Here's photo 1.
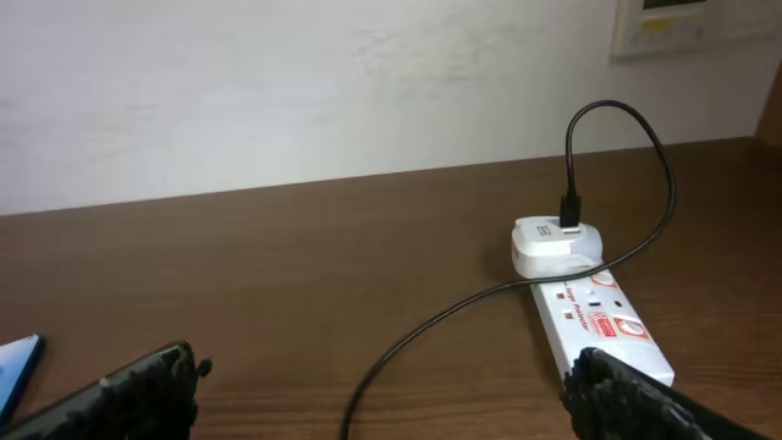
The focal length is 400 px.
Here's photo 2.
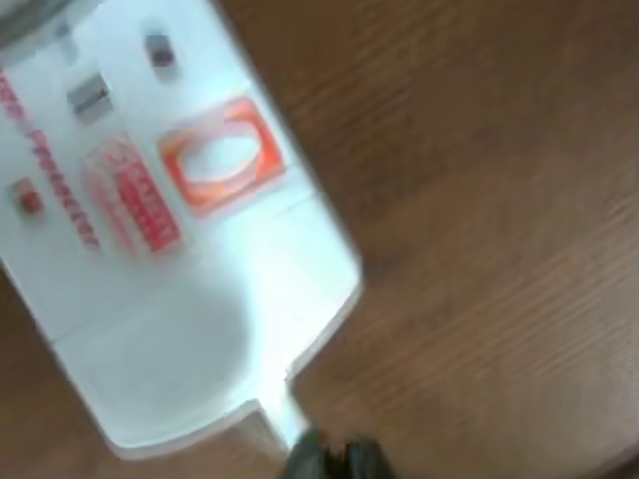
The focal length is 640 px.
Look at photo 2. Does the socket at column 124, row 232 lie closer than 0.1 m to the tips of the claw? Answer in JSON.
{"value": true}
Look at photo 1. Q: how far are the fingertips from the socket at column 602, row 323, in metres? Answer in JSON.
{"value_m": 0.249}
